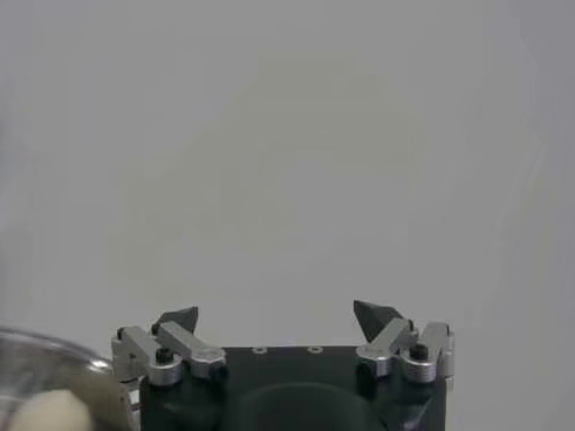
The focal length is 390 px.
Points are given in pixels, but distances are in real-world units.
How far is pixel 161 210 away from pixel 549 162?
0.607m

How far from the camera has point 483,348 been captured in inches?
19.35

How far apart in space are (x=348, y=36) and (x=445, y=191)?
0.313 meters

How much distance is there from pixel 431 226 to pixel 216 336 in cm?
36.4

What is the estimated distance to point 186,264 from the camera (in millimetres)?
655

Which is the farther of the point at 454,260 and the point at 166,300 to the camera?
the point at 166,300

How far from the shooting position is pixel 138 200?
0.722 meters

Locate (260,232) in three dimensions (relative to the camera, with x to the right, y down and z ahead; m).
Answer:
(-0.045, 0.028, 0.627)

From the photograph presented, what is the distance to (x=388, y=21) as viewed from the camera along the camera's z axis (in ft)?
2.096

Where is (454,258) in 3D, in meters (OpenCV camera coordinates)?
(0.220, 0.057, 0.524)

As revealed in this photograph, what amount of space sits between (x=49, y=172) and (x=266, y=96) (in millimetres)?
519

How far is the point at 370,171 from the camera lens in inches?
23.01

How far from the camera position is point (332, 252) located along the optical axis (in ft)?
1.902

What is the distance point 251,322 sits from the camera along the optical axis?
1.942ft

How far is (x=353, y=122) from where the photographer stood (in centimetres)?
61.9

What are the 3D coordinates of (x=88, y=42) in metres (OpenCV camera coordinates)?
(-0.472, -0.409, 0.884)

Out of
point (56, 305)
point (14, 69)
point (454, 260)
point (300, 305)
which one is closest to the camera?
point (454, 260)

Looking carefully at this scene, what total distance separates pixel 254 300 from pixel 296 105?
0.332 m

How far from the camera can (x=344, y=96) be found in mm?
636

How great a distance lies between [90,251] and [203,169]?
0.280 meters

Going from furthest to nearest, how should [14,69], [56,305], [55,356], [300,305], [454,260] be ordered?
1. [14,69]
2. [56,305]
3. [300,305]
4. [454,260]
5. [55,356]

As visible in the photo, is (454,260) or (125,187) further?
(125,187)

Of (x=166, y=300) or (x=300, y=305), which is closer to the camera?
(x=300, y=305)
